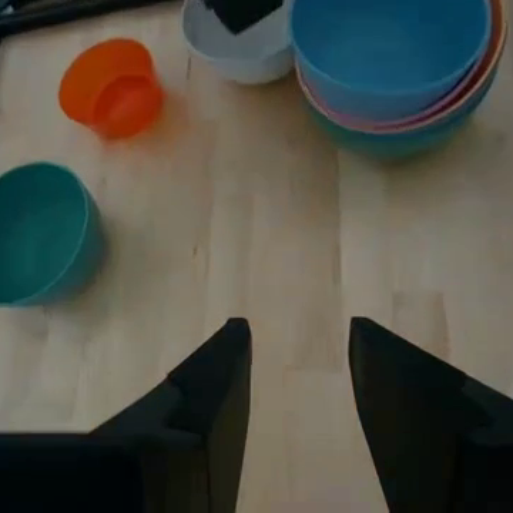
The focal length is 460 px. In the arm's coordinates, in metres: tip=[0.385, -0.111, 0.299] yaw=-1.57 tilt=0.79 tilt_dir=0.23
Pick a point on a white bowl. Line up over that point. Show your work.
White bowl: pixel (248, 66)
Going straight down, the gripper lands at: (359, 427)
Error right in the picture ≈ -0.073 m
Error up in the picture ≈ 0.322 m
Picture right, in the arm's axes = (cos(yaw), sin(yaw)) = (cos(-1.57), sin(-1.57)) = (0.001, -1.000)
Picture up, in the arm's axes = (-sin(yaw), cos(yaw)) = (1.000, 0.001)
Move = error right × picture right + error up × picture up = -0.073 × (0.001, -1.000) + 0.322 × (1.000, 0.001) = (0.322, 0.073) m
Target = tip + move = (0.385, -0.111) + (0.322, 0.073) = (0.707, -0.038) m
Distance to move = √(0.322² + 0.073²) = 0.330 m
Lined up to begin with (within 0.02 m)? 0.330 ≥ 0.02, so no
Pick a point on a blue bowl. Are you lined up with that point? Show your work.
Blue bowl: pixel (388, 52)
Going straight down, the gripper lands at: (359, 427)
Error right in the picture ≈ 0.057 m
Error up in the picture ≈ 0.315 m
Picture right, in the arm's axes = (cos(yaw), sin(yaw)) = (cos(-1.57), sin(-1.57)) = (0.001, -1.000)
Picture up, in the arm's axes = (-sin(yaw), cos(yaw)) = (1.000, 0.001)
Move = error right × picture right + error up × picture up = 0.057 × (0.001, -1.000) + 0.315 × (1.000, 0.001) = (0.315, -0.057) m
Target = tip + move = (0.385, -0.111) + (0.315, -0.057) = (0.700, -0.168) m
Distance to move = √(0.315² + (-0.057)²) = 0.320 m
Lined up (within 0.02 m)? 0.320 ≥ 0.02, so no
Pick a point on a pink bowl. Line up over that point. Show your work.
Pink bowl: pixel (473, 80)
Going straight down, the gripper lands at: (359, 427)
Error right in the picture ≈ 0.108 m
Error up in the picture ≈ 0.229 m
Picture right, in the arm's axes = (cos(yaw), sin(yaw)) = (cos(-1.57), sin(-1.57)) = (0.001, -1.000)
Picture up, in the arm's axes = (-sin(yaw), cos(yaw)) = (1.000, 0.001)
Move = error right × picture right + error up × picture up = 0.108 × (0.001, -1.000) + 0.229 × (1.000, 0.001) = (0.229, -0.108) m
Target = tip + move = (0.385, -0.111) + (0.229, -0.108) = (0.614, -0.219) m
Distance to move = √(0.229² + (-0.108)²) = 0.253 m
Lined up to begin with (within 0.02 m)? 0.253 ≥ 0.02, so no
